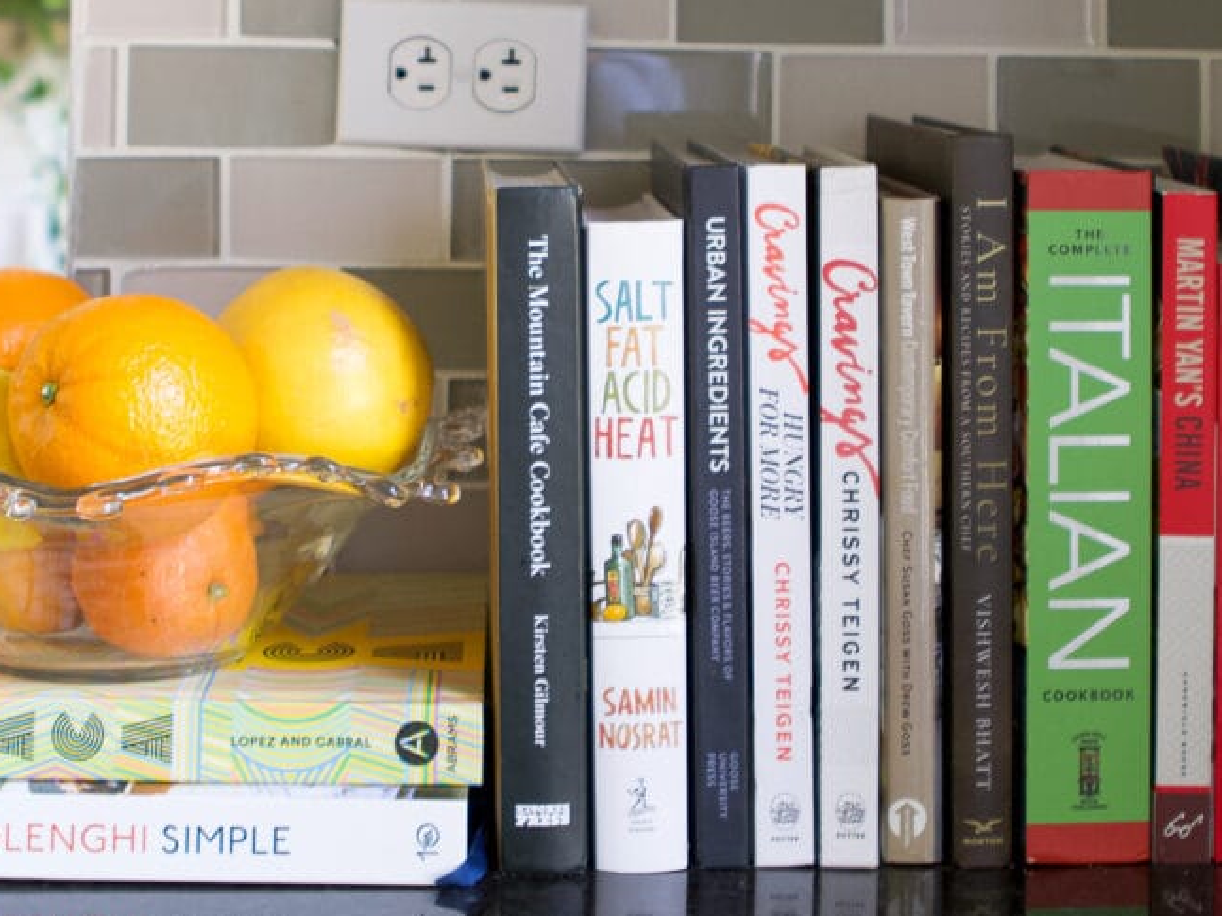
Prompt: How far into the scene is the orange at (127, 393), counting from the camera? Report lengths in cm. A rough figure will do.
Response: 120 centimeters

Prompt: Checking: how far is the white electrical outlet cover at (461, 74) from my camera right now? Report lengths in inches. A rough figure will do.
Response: 57 inches

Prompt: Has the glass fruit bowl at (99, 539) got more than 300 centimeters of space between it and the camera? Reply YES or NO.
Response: NO

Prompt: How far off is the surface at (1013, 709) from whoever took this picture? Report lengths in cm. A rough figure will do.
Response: 124 centimeters

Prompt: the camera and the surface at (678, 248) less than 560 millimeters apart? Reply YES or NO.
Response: NO

